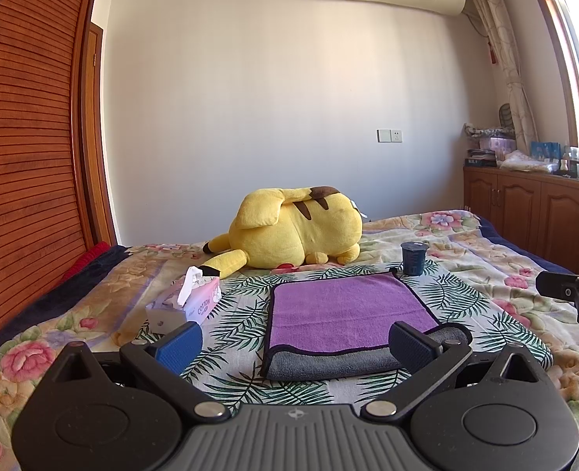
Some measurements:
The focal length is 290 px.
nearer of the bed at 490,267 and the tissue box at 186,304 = tissue box
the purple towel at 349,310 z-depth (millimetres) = 492
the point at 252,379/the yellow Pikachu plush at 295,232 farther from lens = yellow Pikachu plush at 295,232
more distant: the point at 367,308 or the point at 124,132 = point at 124,132
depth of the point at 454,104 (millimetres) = 1651
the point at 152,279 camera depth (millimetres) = 719
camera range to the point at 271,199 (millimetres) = 786
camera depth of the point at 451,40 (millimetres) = 1522
